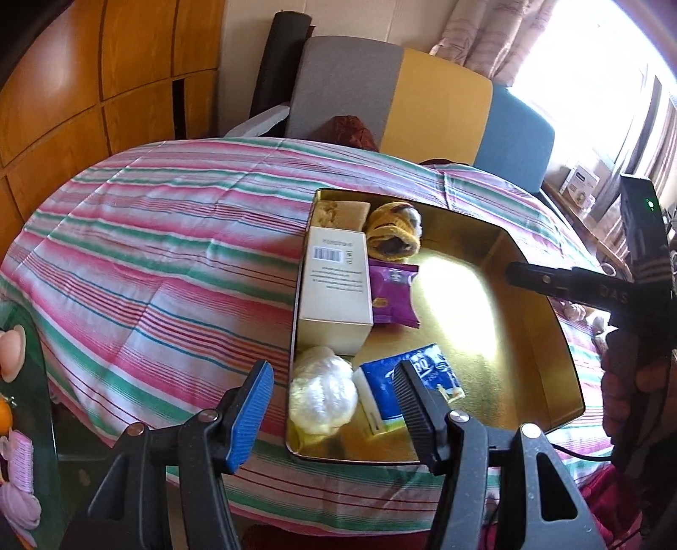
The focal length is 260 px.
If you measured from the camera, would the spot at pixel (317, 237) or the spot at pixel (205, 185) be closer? The spot at pixel (317, 237)
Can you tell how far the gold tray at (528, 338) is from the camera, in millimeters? Roughly 248 millimetres
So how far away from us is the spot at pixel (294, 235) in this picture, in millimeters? Roughly 302 millimetres
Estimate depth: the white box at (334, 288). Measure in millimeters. Roughly 187 millimetres
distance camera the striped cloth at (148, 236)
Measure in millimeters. Roughly 270 millimetres
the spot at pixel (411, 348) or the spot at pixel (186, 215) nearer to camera The spot at pixel (411, 348)
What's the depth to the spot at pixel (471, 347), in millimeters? Roughly 238 millimetres
